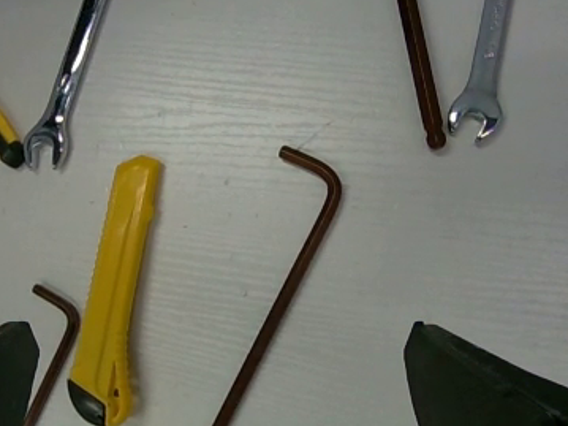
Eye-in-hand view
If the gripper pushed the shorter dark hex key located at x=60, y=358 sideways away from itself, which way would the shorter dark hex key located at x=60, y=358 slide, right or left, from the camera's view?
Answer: left
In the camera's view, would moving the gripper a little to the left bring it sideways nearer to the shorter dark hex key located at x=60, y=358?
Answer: yes
